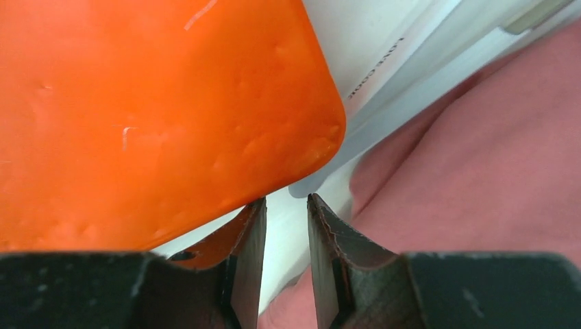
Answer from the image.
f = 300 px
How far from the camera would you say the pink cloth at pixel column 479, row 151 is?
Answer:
The depth is 0.158 m.
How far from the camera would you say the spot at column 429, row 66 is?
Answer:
The depth is 0.170 m.
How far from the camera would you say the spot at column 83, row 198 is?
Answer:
The depth is 0.120 m.
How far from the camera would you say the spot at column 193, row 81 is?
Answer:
The depth is 0.114 m.
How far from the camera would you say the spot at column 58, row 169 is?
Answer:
The depth is 0.117 m.
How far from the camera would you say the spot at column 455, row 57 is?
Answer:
The depth is 0.170 m.
